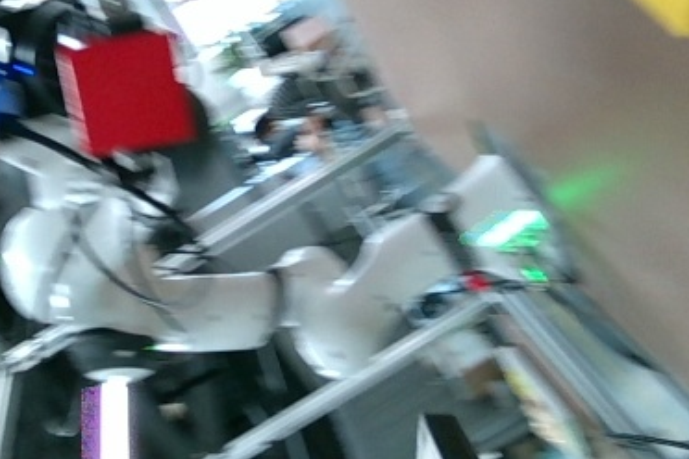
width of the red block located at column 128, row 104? 5.3 cm
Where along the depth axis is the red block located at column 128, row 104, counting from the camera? 32.7 cm
